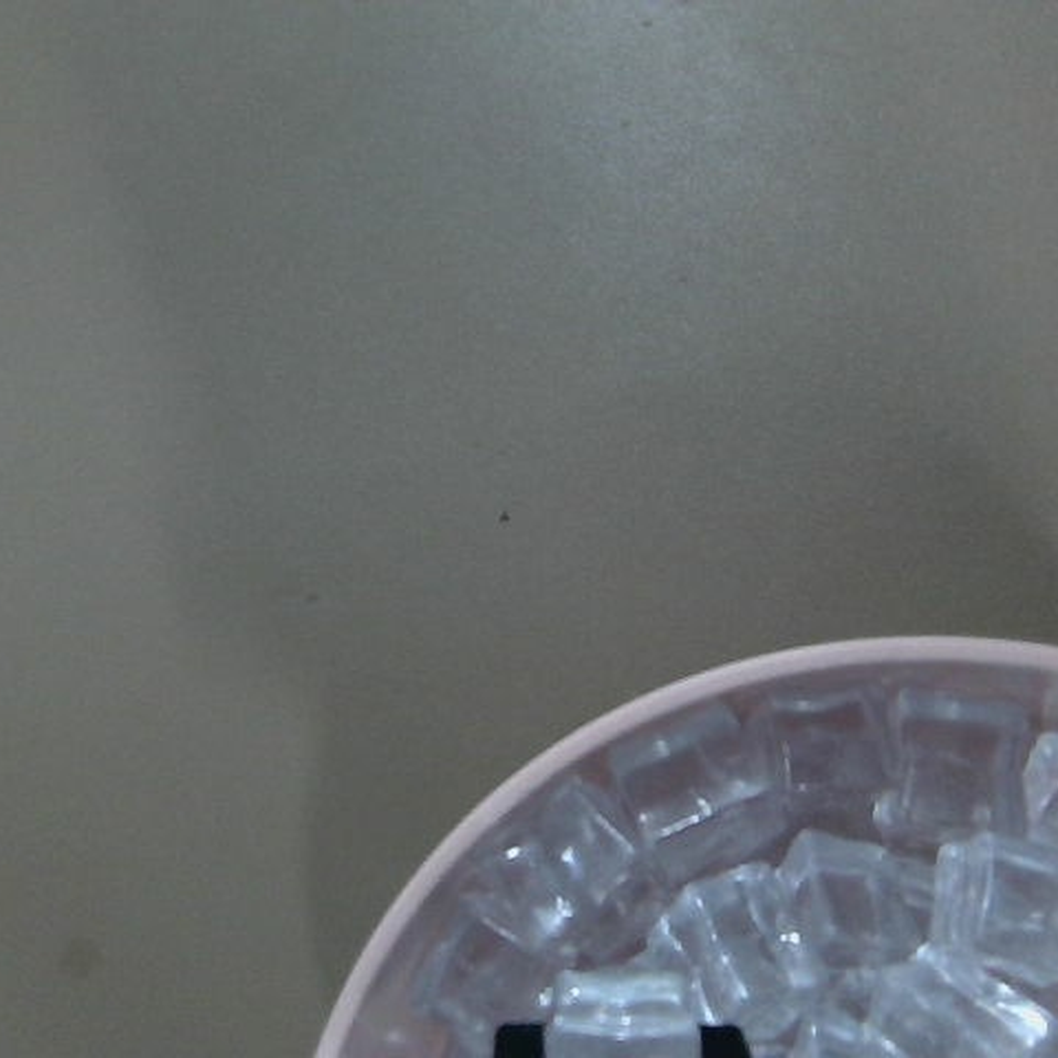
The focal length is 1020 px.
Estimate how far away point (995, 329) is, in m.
0.24
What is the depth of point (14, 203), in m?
0.29
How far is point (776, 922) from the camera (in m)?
0.19
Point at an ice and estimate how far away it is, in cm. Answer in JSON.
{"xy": [1021, 904], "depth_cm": 18.2}
